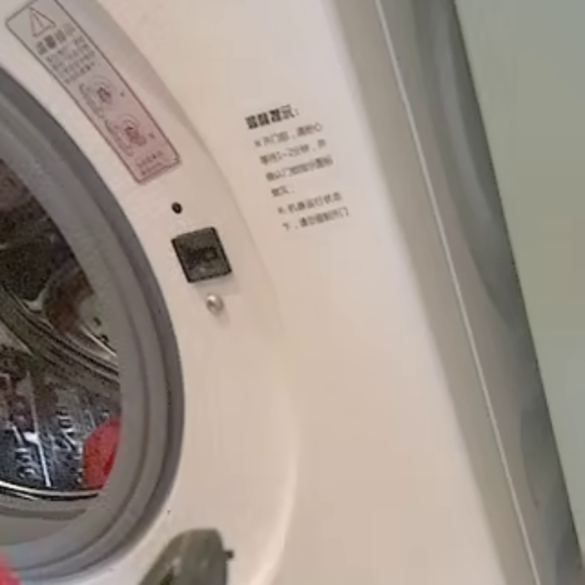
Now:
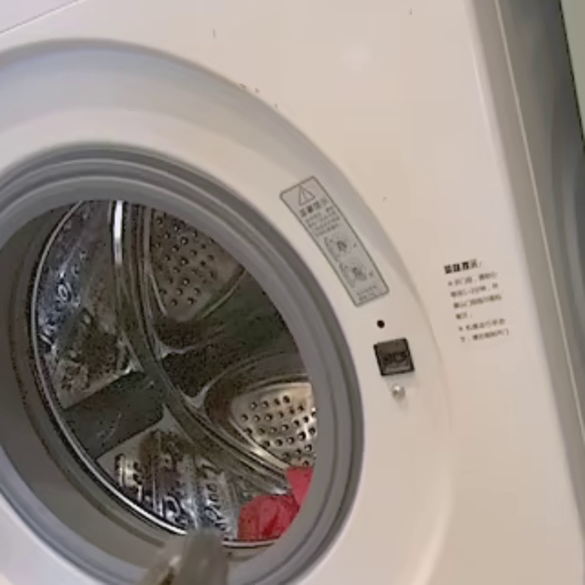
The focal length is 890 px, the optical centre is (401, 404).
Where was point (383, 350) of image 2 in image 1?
[186, 246]
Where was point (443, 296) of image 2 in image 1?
[251, 162]
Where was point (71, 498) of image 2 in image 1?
out of view
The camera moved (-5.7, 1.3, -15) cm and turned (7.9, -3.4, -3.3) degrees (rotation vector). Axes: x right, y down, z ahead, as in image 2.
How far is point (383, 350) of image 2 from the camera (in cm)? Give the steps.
Same point in image 1: (186, 246)
Lens distortion: small
Without the rotation = (186, 246) rotated by (-7.9, 3.4, 3.3) degrees = (250, 361)
Parallax in x = 250 - 383 = -133 px
Pixels from centre = 250 - 401 = -151 px
Depth = (focal length * move right - pixels from centre * move ahead) / parallax = (890 * (-5.7) - (-151) * (-15)) / (-133) = (-5073 - 2265) / (-133) = -7338 / (-133) = 55.2 cm
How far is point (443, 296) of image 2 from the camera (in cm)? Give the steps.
Same point in image 1: (251, 162)
Lens distortion: small
Without the rotation = (251, 162) rotated by (-7.9, 3.4, 3.3) degrees = (318, 285)
Parallax in x = 318 - 443 = -125 px
Pixels from centre = 318 - 401 = -83 px
Depth = (focal length * move right - pixels from centre * move ahead) / parallax = (890 * (-5.7) - (-83) * (-15)) / (-125) = (-5073 - 1245) / (-125) = -6318 / (-125) = 50.5 cm
